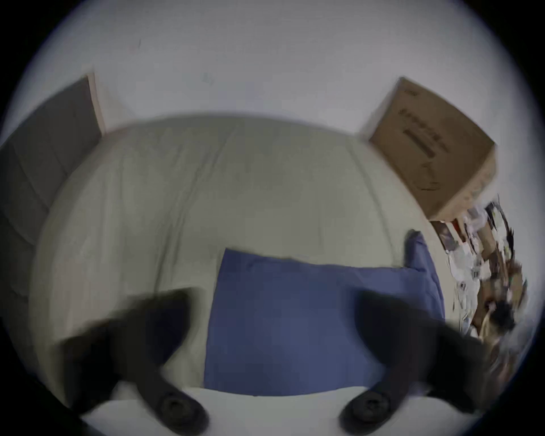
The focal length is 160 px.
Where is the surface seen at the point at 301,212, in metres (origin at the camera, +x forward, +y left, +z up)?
(0.332, -0.059, 0.013)

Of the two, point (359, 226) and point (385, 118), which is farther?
point (385, 118)

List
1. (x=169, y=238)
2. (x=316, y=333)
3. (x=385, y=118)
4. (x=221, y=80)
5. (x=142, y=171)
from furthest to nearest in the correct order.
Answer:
(x=385, y=118) > (x=221, y=80) > (x=142, y=171) > (x=169, y=238) > (x=316, y=333)

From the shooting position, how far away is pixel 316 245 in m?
0.295

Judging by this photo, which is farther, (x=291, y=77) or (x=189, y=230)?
(x=291, y=77)

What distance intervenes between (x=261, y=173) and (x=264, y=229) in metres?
0.156

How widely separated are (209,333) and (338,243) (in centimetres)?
27.6

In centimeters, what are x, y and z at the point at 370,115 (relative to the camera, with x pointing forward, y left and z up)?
(67.0, -54.6, 57.5)

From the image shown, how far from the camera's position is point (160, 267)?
210 millimetres

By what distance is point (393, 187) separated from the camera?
51.5cm

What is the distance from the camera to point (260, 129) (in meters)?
0.520

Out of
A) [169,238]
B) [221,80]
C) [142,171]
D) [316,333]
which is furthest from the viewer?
[221,80]

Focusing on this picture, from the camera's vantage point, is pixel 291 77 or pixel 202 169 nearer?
pixel 202 169

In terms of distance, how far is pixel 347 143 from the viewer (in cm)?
62.6

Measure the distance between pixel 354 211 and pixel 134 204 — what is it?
0.508 m

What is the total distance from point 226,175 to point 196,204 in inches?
4.01

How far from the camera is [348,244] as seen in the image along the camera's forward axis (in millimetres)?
313

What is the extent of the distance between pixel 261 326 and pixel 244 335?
0.025 metres

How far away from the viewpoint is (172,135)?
0.416 meters

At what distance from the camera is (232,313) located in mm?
184

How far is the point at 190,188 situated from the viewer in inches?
12.22

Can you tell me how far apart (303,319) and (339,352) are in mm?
78

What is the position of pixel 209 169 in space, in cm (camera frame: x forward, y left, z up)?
(35.3, 14.9, 11.8)
